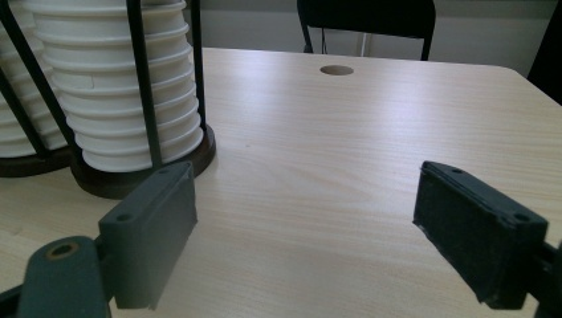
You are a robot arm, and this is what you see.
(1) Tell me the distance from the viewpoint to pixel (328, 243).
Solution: 6.4 in
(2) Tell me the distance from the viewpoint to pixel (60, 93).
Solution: 7.0 in
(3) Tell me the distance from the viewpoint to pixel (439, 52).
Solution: 54.5 in
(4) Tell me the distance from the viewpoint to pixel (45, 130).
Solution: 8.5 in
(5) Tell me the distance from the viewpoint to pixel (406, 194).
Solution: 7.7 in
